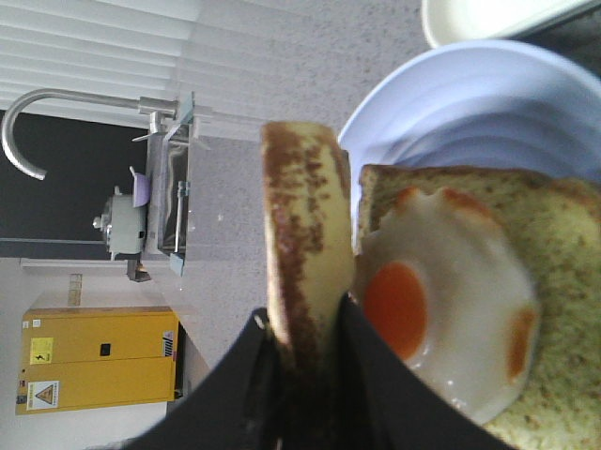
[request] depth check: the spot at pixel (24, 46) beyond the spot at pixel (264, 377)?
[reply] Yes
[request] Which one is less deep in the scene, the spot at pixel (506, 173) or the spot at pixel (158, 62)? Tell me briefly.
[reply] The spot at pixel (506, 173) sits closer.
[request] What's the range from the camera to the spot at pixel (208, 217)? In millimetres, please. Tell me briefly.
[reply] Depth: 726 mm.
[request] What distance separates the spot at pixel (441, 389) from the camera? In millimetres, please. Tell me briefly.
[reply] About 156 mm from the camera.
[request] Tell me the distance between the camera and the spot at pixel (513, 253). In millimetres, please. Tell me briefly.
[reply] It's about 143 mm away.
